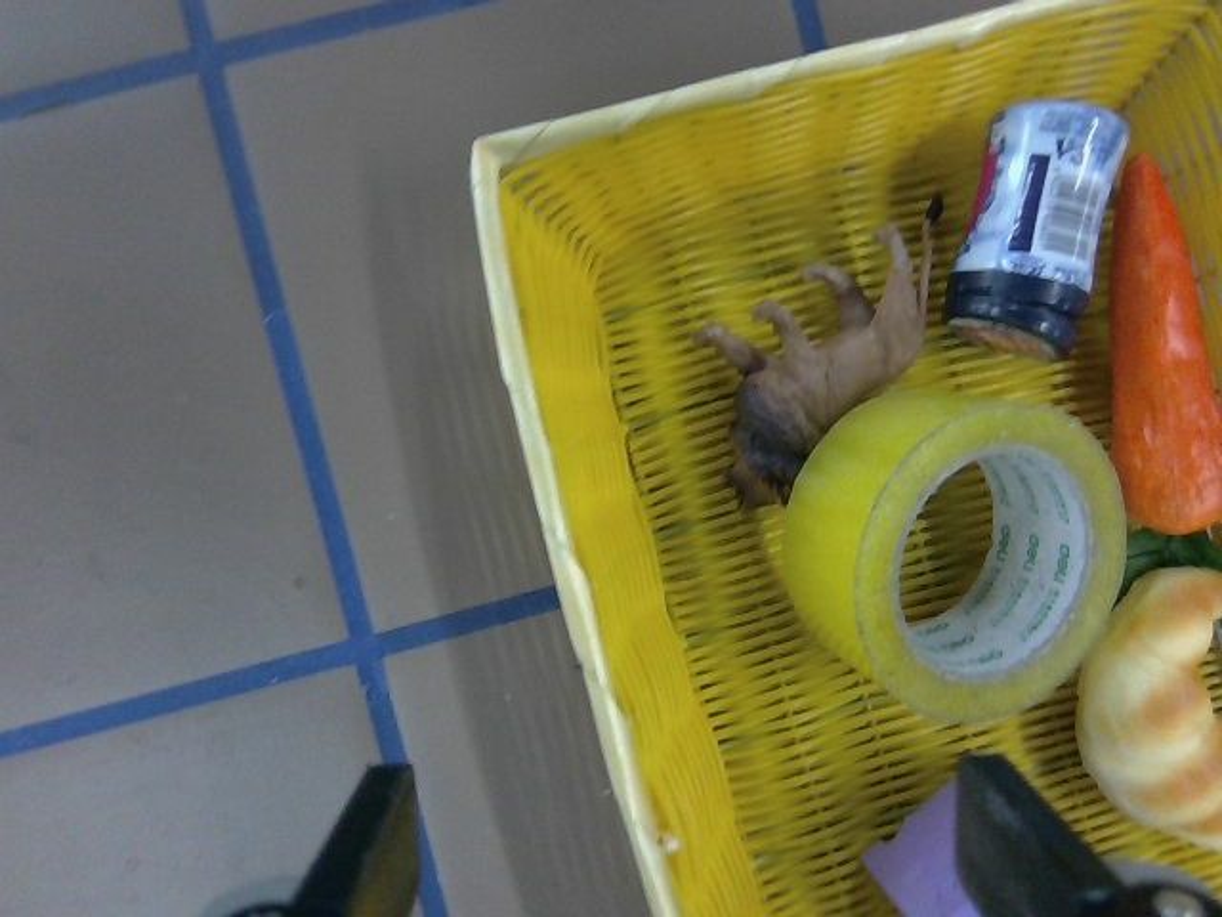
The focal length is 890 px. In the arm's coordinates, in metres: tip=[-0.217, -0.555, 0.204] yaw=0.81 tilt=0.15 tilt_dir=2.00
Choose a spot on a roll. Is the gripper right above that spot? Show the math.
Roll: pixel (974, 663)
Where the gripper would land: (630, 643)
Offset right in the image ≈ 0.122 m
Offset up in the image ≈ -0.011 m
Image right, in the arm's axes = (cos(yaw), sin(yaw)) = (cos(0.81), sin(0.81)) = (0.689, 0.724)
Image up, in the arm's axes = (-sin(yaw), cos(yaw)) = (-0.724, 0.689)
Move = offset right × image right + offset up × image up = 0.122 × (0.689, 0.724) + (-0.011) × (-0.724, 0.689) = (0.092, 0.081) m
New position = tip + move = (-0.217, -0.555) + (0.092, 0.081) = (-0.125, -0.474) m
Length of the move = √(0.092² + 0.081²) = 0.123 m
Lined up (within 0.02 m)? 0.123 ≥ 0.02, so no
